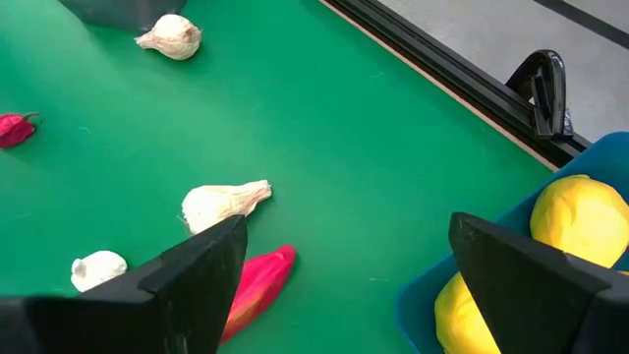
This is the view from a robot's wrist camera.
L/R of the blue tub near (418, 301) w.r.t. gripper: right
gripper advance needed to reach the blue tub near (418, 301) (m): 0.088
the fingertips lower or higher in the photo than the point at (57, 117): lower
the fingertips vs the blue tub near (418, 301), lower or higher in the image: higher
